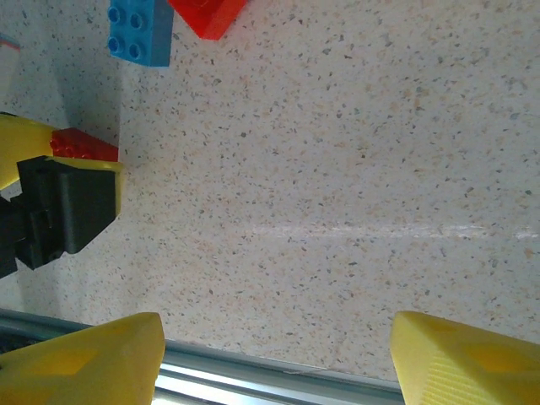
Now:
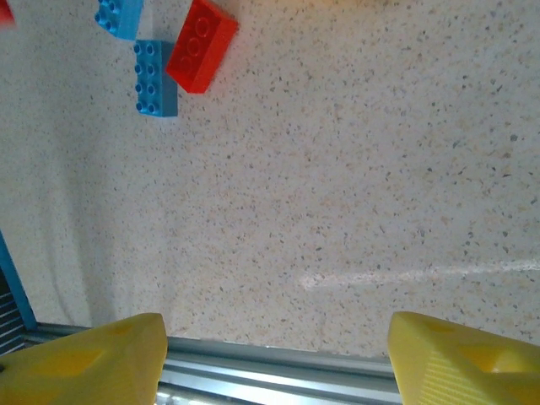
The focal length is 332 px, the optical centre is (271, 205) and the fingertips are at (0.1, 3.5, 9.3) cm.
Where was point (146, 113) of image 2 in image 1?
[121, 56]
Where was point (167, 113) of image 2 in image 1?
[157, 62]
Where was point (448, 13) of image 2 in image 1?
out of view
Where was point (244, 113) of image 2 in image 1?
[276, 79]
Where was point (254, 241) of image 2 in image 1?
[265, 244]
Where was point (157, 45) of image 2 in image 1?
out of view
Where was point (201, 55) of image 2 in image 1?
out of view
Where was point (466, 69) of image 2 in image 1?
out of view
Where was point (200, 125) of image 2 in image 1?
[204, 84]
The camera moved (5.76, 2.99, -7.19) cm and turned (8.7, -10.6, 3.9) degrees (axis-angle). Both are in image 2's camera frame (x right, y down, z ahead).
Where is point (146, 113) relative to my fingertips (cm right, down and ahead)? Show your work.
In image 1: (121, 56)
Lens distortion: small
Corrected for the turn = (121, 56) rotated by (-8.7, 10.6, -3.9) degrees = (189, 128)
Disparity in x = 189 − 146 = 43 px
Pixels from centre = 189 − 271 = -82 px
Depth = (focal length × move right − pixels from centre × move ahead) / disparity = (332 × 5.76 − (-82) × (-7.19)) / 43 = (1912.32 − 589.58) / 43 = 1322.74 / 43 = 30.8 cm
Right of the camera ≈ -11.7 cm
Down from the camera ≈ -8.6 cm
Offset = (right, down, depth) − fingertips = (-11.7, -8.6, 30.8) − (0.1, 3.5, 9.3) = (-11.8, -12.1, 21.5) cm
Between the fingers? no
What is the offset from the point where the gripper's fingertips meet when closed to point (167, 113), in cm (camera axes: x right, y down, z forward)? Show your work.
In image 1: (157, 62)
Lens distortion: small
Corrected for the turn = (157, 62) rotated by (-8.7, 10.6, -3.9) degrees = (219, 129)
Disparity in x = 219 − 167 = 52 px
Pixels from centre = 219 − 271 = -52 px
Depth = (focal length × move right − pixels from centre × move ahead) / disparity = (332 × 5.76 − (-52) × (-7.19)) / 52 = (1912.32 − 373.88) / 52 = 1538.44 / 52 = 29.6 cm
Right of the camera = (x − centre x) × depth / focal length = (167 − 271) × 29.6 / 332 = -9.3 cm
Down from the camera = (y − centre y) × depth / focal length = (113 − 205) × 29.6 / 332 = -8.2 cm
Offset = (right, down, depth) − fingertips = (-9.3, -8.2, 29.6) − (0.1, 3.5, 9.3) = (-9.4, -11.7, 20.3) cm
Between the fingers? no
